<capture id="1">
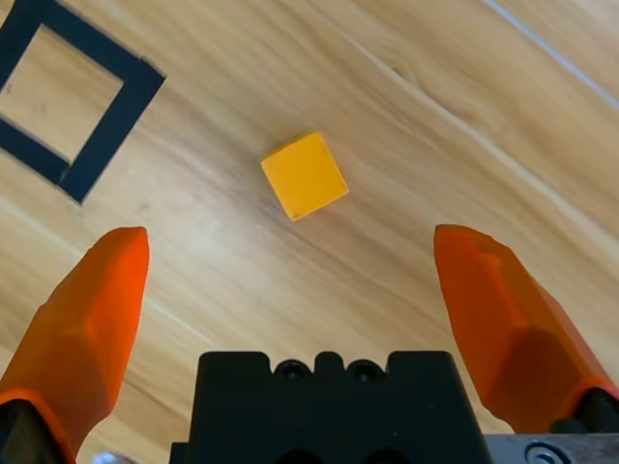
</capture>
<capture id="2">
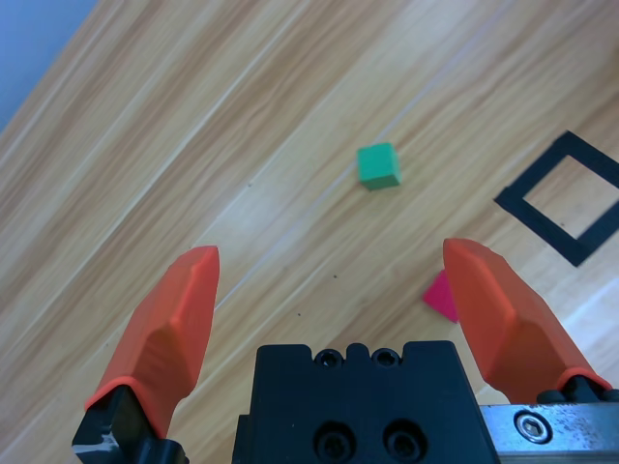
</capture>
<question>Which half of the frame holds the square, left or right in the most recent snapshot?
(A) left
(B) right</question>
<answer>B</answer>
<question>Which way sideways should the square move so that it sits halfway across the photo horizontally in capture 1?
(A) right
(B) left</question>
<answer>A</answer>
